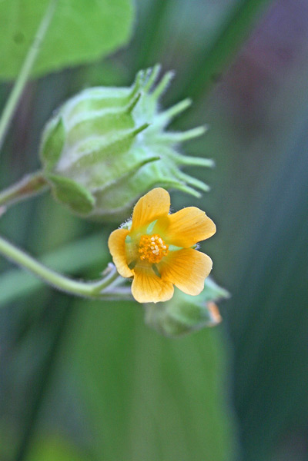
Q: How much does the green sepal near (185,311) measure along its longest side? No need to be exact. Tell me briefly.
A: Approximately 14 mm.
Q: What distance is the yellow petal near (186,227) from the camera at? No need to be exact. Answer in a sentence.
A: It's about 114 mm away.
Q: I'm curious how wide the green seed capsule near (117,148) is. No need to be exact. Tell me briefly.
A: Close to 19 mm.
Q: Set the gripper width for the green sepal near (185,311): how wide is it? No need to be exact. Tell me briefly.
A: Just about 7 mm.
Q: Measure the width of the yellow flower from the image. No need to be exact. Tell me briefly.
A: The yellow flower: about 15 mm.
